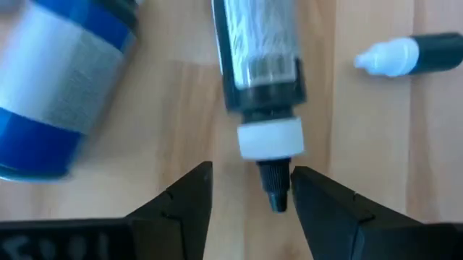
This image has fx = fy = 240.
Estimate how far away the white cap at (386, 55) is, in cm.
11.0
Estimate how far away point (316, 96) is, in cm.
12.5
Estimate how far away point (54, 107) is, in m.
0.080
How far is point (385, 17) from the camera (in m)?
0.133
